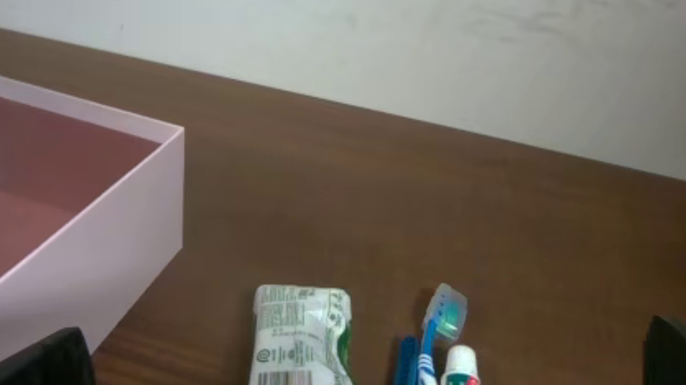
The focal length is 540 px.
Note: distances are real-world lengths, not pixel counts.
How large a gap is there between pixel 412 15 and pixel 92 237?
1.400 feet

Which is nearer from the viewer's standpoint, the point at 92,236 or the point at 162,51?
the point at 92,236

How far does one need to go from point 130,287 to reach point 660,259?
1.415 feet

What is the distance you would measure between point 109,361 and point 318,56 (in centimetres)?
41.4

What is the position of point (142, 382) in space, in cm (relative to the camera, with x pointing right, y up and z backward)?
(-10.3, -9.7, -27.9)

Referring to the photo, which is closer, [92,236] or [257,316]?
[92,236]

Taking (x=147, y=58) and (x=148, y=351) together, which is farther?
(x=147, y=58)

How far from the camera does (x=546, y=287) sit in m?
0.405

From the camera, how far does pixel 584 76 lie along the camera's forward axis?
1.886ft

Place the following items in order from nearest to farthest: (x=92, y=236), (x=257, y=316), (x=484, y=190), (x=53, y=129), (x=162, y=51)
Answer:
1. (x=92, y=236)
2. (x=257, y=316)
3. (x=53, y=129)
4. (x=484, y=190)
5. (x=162, y=51)

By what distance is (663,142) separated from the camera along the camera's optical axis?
600mm

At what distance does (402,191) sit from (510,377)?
20.2 cm

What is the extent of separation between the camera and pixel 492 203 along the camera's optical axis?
499 millimetres

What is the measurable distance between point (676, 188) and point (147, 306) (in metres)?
0.571

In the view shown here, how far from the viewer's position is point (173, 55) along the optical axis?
0.632m

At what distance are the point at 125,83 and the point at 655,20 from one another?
0.563m

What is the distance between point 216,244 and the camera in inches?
14.96

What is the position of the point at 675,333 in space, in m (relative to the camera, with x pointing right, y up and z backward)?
(0.053, -0.022, -0.085)

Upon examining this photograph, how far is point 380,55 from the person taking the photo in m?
0.595

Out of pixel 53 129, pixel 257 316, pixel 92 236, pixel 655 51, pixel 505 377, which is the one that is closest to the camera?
pixel 92 236

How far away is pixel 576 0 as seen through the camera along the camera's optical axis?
53.5 centimetres

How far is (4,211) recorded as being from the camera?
367 mm

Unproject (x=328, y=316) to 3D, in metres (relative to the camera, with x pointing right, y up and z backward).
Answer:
(-0.008, -0.068, -0.298)
